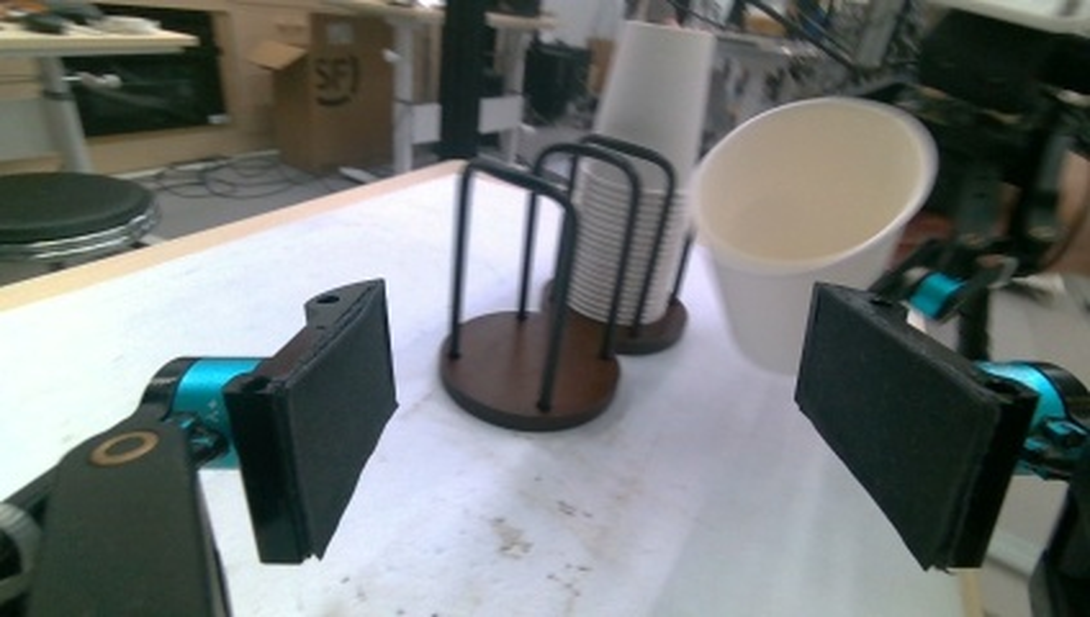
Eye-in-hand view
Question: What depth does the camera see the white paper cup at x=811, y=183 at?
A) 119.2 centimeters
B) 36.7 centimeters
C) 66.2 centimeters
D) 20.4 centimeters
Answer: D

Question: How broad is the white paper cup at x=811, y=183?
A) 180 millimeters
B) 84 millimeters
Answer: B

